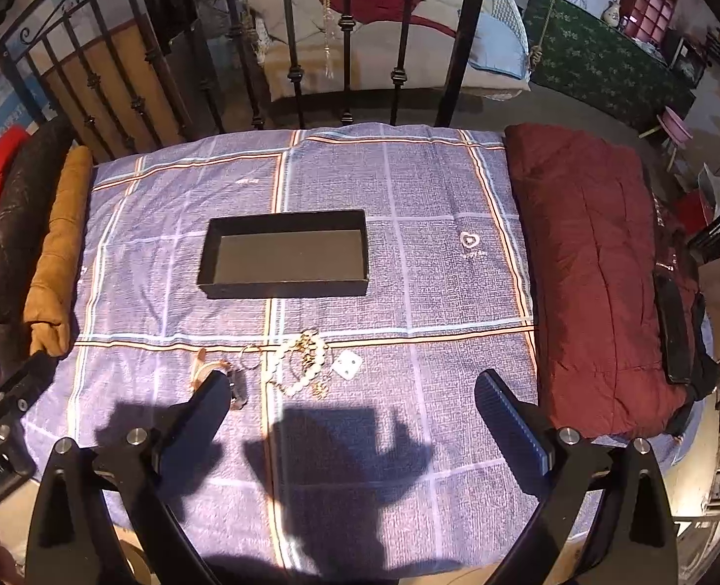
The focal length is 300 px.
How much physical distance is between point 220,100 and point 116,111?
2.629 ft

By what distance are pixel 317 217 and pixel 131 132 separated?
0.77 metres

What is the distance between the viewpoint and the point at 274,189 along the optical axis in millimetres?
413

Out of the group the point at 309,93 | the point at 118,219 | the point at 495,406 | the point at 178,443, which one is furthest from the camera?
the point at 309,93

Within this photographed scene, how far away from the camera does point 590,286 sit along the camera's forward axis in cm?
28.1

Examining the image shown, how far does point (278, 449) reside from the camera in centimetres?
27.7

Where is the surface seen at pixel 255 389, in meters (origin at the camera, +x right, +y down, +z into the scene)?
(-0.114, 0.107, 0.306)

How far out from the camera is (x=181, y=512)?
22.6 cm

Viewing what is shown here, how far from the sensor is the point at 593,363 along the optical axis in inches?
10.03

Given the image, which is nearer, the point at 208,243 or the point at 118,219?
the point at 208,243

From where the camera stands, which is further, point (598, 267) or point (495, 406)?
point (598, 267)

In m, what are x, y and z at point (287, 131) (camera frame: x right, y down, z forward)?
(-0.129, -0.288, 0.476)

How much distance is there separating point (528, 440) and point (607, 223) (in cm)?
38.7

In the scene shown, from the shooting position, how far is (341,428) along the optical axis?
29.1 centimetres

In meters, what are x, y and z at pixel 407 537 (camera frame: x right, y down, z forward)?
(0.052, 0.255, 0.235)

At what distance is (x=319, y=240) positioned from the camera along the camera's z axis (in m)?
0.38

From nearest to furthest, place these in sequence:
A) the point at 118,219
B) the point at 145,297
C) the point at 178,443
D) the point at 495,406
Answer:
1. the point at 178,443
2. the point at 495,406
3. the point at 145,297
4. the point at 118,219

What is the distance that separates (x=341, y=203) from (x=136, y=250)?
320mm

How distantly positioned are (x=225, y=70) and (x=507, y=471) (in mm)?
2088

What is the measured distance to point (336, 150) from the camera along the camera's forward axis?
0.44 metres

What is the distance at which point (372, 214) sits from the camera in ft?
1.31

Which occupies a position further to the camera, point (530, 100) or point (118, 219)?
point (530, 100)

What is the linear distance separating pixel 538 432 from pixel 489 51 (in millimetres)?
1308
